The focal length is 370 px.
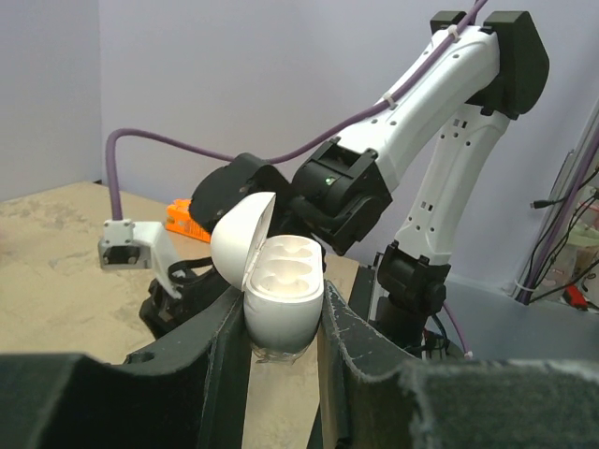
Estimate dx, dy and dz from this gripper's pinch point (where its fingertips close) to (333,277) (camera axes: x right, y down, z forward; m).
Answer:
(0.062, 0.071, 0.549)

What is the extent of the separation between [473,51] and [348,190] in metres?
0.19

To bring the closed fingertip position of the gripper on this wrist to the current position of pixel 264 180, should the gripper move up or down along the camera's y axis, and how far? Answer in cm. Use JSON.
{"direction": "up", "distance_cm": 5.8}

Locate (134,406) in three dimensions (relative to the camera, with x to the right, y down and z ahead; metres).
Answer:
(-0.022, 0.023, 0.046)

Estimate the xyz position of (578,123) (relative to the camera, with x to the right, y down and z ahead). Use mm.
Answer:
(484, -183, 639)

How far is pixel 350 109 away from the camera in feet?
2.40

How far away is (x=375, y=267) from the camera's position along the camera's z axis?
31.43 inches

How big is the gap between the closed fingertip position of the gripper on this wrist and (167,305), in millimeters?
173

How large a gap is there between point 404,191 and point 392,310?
0.33m

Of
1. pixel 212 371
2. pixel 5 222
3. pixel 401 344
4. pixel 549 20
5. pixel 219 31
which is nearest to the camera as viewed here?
pixel 212 371

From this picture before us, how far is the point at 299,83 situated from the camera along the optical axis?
74.1cm

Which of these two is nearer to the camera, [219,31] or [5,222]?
[5,222]

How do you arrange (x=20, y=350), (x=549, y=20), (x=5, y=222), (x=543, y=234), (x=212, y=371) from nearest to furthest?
(x=212, y=371)
(x=20, y=350)
(x=549, y=20)
(x=5, y=222)
(x=543, y=234)

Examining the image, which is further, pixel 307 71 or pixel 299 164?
pixel 299 164

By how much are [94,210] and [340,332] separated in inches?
31.64

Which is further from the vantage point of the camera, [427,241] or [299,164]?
[299,164]

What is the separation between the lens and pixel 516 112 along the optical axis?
391mm

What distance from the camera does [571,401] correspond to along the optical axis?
3.2 cm

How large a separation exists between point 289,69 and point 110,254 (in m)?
0.58

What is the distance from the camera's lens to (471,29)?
0.35 metres

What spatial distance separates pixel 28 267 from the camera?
53.8 centimetres

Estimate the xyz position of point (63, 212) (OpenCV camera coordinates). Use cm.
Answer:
(-48.2, -2.9, 71.8)

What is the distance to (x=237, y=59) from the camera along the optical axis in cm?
75.8

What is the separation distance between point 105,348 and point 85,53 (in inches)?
27.11

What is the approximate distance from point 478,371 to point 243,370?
8.9 cm

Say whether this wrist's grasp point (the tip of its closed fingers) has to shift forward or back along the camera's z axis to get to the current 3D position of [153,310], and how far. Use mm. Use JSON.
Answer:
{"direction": "forward", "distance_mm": 140}

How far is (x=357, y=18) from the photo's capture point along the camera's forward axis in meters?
0.67
